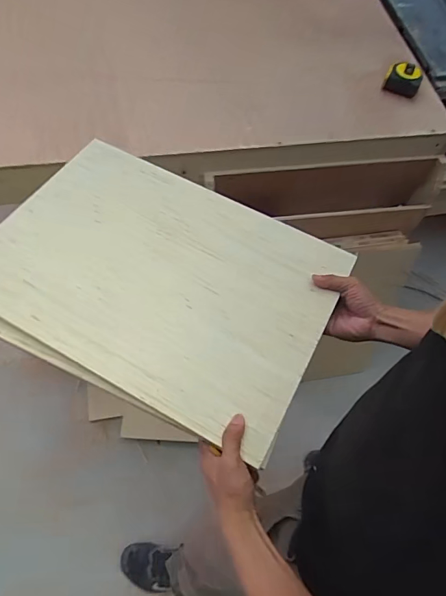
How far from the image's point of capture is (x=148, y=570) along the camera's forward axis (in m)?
1.168

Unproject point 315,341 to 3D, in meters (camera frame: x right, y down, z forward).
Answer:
(0.135, 0.063, 0.636)

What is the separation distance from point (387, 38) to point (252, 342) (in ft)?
3.418

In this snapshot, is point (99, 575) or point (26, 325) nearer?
point (26, 325)

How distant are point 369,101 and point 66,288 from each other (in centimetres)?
82.6

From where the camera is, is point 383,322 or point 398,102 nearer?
point 383,322

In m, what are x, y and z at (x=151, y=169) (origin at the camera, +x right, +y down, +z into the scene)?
(-0.130, -0.233, 0.782)

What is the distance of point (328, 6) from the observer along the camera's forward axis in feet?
3.825

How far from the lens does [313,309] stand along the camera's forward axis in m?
0.669

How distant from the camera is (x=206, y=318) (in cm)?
64.8

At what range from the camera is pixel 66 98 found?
3.271 feet

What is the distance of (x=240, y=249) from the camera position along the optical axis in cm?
71.2

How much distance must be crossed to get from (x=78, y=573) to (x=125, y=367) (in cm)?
104.0

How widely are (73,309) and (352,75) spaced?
40.29 inches

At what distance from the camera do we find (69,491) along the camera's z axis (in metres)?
1.348

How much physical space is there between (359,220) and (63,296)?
758 mm

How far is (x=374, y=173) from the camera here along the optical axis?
3.344ft

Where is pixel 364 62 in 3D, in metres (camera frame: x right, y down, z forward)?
(0.394, -0.656, 1.195)

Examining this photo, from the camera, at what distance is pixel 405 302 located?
1647 mm

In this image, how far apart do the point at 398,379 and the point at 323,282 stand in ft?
0.620

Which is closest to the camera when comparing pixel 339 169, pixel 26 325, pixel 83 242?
pixel 26 325

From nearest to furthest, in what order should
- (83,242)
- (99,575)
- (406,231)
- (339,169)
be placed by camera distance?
(83,242), (339,169), (406,231), (99,575)
